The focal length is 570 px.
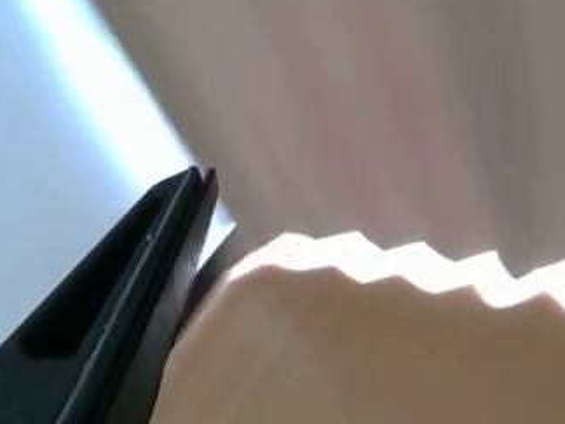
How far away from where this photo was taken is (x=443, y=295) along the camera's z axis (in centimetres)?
132.4

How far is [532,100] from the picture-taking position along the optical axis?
2.744 ft

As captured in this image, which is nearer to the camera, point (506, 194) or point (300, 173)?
point (506, 194)

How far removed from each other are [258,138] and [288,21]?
30.4 centimetres

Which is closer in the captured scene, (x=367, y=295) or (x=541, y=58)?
(x=541, y=58)

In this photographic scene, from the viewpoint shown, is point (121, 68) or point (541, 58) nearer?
point (541, 58)

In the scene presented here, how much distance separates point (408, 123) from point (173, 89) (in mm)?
482

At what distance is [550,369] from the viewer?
42.40 inches

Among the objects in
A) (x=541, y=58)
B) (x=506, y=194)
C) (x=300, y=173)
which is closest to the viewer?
(x=541, y=58)

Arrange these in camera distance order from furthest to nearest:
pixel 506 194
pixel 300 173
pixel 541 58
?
pixel 300 173 → pixel 506 194 → pixel 541 58

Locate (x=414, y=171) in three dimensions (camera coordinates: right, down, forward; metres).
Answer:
(0.252, -0.076, 1.067)

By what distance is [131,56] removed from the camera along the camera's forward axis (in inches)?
45.17

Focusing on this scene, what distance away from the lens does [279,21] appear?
948 mm

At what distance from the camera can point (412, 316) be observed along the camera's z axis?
4.367 ft

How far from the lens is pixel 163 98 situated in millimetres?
1208

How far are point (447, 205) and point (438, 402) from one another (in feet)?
1.37

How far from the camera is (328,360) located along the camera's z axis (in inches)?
53.60

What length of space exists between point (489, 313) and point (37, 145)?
1000 mm

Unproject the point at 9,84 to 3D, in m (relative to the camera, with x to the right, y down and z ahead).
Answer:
(-0.487, -0.231, 1.118)

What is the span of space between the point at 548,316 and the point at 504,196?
339 millimetres

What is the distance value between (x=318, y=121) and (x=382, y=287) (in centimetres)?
53.0

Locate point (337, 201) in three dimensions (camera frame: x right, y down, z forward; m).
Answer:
(0.122, -0.022, 1.243)

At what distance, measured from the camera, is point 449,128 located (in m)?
0.95
